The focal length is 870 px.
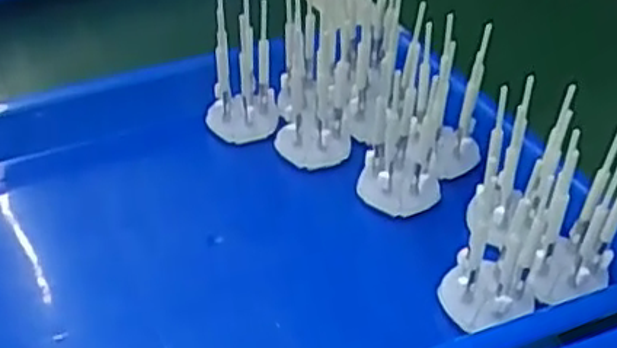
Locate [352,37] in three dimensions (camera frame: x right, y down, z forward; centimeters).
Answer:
(2.3, -7.2, 45.9)

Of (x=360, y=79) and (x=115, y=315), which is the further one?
(x=360, y=79)

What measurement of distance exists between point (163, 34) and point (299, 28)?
234 millimetres

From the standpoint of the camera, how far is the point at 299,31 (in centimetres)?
45.7

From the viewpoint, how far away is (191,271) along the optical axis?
1.277 ft

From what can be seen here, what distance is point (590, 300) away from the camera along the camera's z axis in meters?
0.352

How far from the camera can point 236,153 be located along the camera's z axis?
1.543 ft

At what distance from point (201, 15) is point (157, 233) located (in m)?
0.290

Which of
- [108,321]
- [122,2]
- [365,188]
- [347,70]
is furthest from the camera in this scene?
[122,2]

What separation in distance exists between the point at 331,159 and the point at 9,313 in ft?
0.583

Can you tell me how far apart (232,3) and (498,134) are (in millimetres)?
150

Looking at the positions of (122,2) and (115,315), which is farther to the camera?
(122,2)

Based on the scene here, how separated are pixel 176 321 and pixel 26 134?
15.7 centimetres

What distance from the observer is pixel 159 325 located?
36.4 centimetres

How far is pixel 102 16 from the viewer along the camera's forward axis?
0.618 meters

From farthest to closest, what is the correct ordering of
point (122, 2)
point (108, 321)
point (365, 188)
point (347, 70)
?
point (122, 2), point (347, 70), point (365, 188), point (108, 321)

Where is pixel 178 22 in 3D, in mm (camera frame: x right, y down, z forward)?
(-99, -115, 653)

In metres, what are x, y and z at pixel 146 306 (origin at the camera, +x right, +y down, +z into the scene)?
(-0.071, 0.058, 0.373)

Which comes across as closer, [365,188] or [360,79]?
[365,188]

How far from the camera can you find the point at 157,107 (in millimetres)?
469

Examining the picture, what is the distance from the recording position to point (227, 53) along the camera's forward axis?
465mm

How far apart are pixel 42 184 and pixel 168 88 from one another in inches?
3.42

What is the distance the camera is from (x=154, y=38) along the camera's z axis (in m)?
0.663
